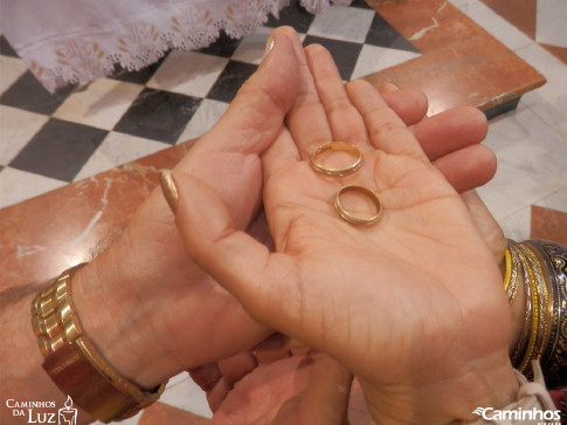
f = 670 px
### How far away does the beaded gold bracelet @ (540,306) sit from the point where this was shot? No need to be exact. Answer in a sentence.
The z-distance from the camera to the beaded gold bracelet @ (540,306) is 280 mm.

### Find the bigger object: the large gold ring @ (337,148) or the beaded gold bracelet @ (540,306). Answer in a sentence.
Comparing the large gold ring @ (337,148) and the beaded gold bracelet @ (540,306), the one that measures more along its longest axis is the beaded gold bracelet.

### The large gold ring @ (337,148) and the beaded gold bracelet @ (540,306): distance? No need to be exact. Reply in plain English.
Straight-line distance, the large gold ring @ (337,148) to the beaded gold bracelet @ (540,306): 107 mm.

